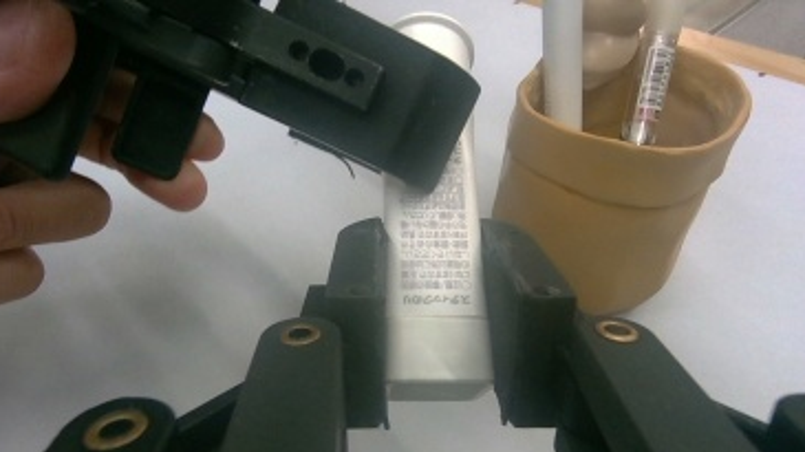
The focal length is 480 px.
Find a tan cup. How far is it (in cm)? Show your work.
Location: (603, 195)
Edges: (512, 115), (698, 210)
Span in the image = sqrt((698 - 512)^2 + (210 - 115)^2) = 209 px
Physical span: about 6.5 cm
Depth = focal length * physical span / span in the image = 480 * 6.5 / 209 = 14.9 cm
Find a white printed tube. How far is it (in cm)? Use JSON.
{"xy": [437, 314], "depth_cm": 8.1}
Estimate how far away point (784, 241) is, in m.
0.211
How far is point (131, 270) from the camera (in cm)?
20.4
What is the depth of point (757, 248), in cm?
20.8
